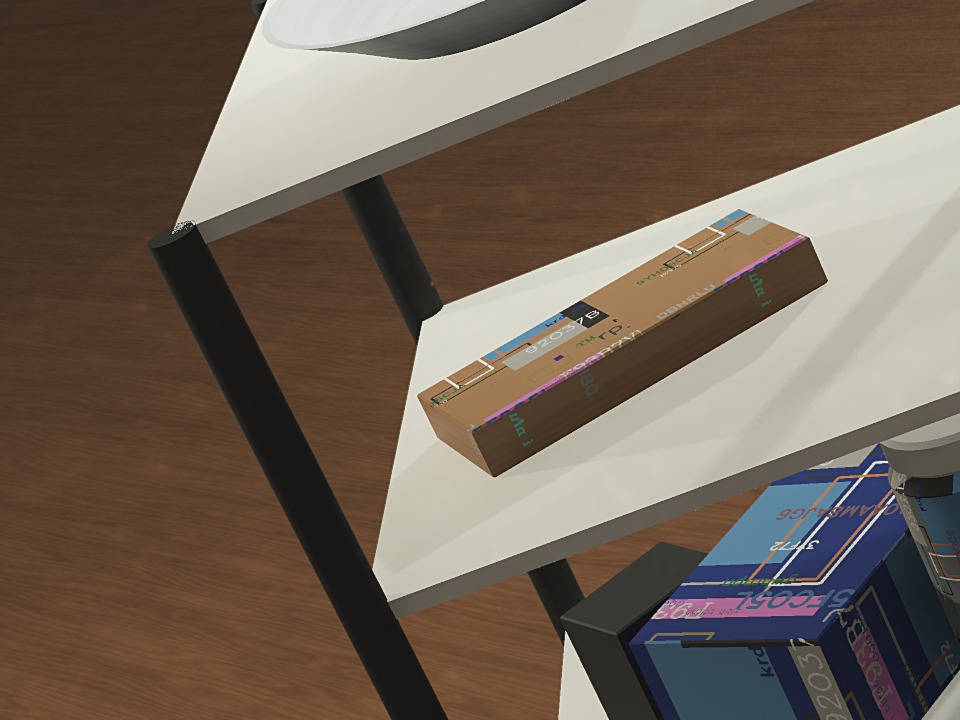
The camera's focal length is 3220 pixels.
Find the distance between the spot at pixel (x=614, y=78) and the camera. Measure in feet. No need to be exact. 3 feet.
Tell which is farther away: the spot at pixel (x=557, y=334) or the spot at pixel (x=98, y=57). The spot at pixel (x=98, y=57).
Report the point-to-point distance between the box @ (x=621, y=340) and the spot at pixel (x=392, y=303). Measure in feet. No need to be exact. 5 feet.
Tell me the distance from the camera to the box @ (x=621, y=340). Measure in feet. No need to be exact. 4 feet.
What distance is the spot at pixel (x=626, y=495) from the camera at in feet? No need to be exact. 4 feet.
